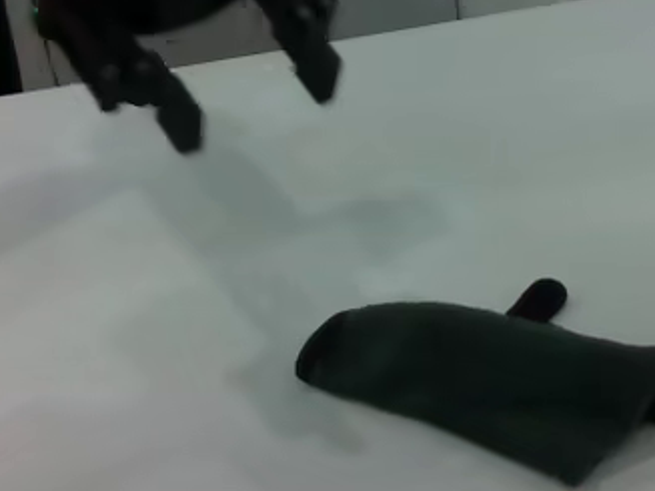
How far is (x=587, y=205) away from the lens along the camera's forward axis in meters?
0.582

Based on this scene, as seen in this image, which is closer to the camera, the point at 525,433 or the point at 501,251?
the point at 525,433

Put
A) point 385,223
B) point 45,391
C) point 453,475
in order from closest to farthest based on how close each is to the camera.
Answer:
point 453,475
point 45,391
point 385,223

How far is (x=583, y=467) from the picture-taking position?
42.4cm

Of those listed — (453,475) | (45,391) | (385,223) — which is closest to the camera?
(453,475)

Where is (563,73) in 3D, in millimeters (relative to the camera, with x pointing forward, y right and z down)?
(711, 140, -103)

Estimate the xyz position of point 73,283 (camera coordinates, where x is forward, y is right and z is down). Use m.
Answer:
(0.568, -0.115, 0.017)

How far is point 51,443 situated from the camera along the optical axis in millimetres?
473

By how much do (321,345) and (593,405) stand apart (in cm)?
11.8

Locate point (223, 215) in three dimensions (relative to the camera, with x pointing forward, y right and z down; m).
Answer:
(0.608, -0.051, -0.015)

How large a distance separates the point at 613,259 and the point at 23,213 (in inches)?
11.67

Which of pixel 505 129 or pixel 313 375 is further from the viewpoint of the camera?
pixel 505 129

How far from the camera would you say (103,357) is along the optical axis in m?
0.517

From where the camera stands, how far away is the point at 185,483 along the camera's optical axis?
445 millimetres

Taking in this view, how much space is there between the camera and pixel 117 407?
486mm

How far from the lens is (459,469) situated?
434 millimetres

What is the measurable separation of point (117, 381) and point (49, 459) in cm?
4.7

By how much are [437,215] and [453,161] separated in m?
0.056

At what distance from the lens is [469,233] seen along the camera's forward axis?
0.570 m

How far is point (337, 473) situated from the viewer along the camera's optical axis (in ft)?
1.442

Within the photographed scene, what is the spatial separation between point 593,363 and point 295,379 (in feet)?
0.403

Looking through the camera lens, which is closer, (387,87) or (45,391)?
(45,391)

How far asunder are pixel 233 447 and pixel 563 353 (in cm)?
12.8
